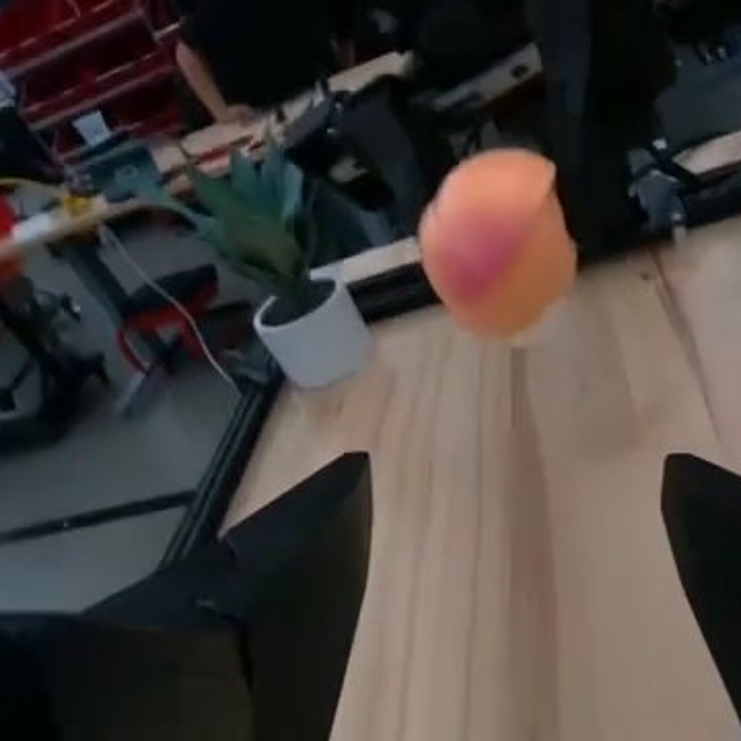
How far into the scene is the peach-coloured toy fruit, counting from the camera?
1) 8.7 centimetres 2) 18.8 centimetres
2)
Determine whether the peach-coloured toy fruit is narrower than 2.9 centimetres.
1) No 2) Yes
1)
